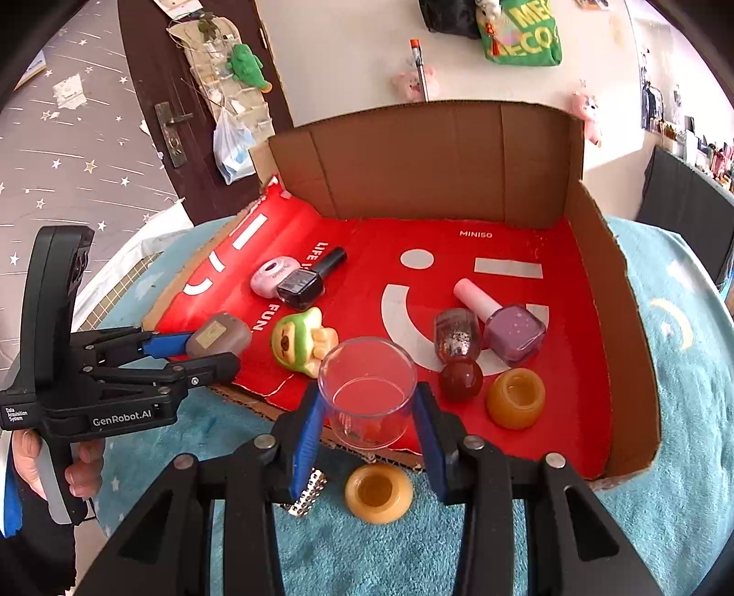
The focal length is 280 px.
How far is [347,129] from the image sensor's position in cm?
25.8

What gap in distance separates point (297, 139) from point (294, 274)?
0.18 m

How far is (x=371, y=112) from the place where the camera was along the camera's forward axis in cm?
23.3

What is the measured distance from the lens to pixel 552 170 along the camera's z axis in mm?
203

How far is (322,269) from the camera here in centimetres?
25.9

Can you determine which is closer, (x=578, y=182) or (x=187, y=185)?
(x=578, y=182)

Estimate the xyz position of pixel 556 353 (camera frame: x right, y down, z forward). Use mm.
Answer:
(131, 24, 163)

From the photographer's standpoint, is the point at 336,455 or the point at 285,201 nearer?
the point at 336,455

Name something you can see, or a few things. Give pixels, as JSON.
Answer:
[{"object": "clear cup", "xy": [367, 390]}]

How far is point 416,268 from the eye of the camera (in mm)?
256

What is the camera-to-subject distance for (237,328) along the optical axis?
0.19m

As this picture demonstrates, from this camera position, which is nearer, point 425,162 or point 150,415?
point 150,415

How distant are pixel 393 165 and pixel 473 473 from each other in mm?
297

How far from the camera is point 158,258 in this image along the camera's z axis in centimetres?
48.9

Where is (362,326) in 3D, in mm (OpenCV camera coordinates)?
(-4, 6, 220)

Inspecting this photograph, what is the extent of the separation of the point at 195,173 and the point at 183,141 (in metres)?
0.14

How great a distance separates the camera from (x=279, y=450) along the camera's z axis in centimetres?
7.4

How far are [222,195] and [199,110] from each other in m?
0.37
